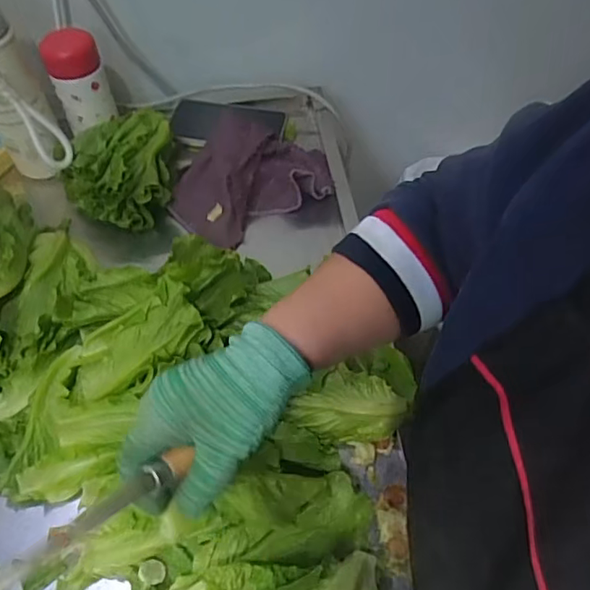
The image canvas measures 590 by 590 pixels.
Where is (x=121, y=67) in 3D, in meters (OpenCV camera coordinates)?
(-0.251, -0.328, 0.790)

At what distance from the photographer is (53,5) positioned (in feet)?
2.297

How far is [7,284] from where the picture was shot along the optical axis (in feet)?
1.806

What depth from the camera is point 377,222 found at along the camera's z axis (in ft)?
1.238

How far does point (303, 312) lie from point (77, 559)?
0.967ft

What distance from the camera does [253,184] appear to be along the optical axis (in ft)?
2.306

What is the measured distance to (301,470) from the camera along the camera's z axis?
0.478m

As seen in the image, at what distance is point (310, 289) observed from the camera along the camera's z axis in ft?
1.161

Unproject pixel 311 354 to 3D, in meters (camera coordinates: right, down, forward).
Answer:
(0.011, 0.038, 0.346)

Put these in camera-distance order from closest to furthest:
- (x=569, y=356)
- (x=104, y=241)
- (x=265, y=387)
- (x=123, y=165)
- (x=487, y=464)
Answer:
(x=569, y=356) → (x=487, y=464) → (x=265, y=387) → (x=123, y=165) → (x=104, y=241)

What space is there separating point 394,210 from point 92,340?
1.003 ft

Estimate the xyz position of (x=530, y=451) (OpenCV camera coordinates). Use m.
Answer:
(0.105, 0.070, 0.243)

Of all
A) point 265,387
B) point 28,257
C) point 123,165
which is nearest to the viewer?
point 265,387

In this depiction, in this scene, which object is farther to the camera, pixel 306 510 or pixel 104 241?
pixel 104 241

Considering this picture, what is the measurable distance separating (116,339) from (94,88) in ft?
1.256

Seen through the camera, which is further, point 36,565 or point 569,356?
point 36,565

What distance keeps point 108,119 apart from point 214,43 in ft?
1.364

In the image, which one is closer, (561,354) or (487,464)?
(561,354)

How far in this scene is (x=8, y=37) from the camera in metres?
0.626

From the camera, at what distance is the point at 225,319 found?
0.506 m

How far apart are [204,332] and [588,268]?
32.6 cm

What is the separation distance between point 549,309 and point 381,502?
28.6cm

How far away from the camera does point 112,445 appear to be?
0.468m
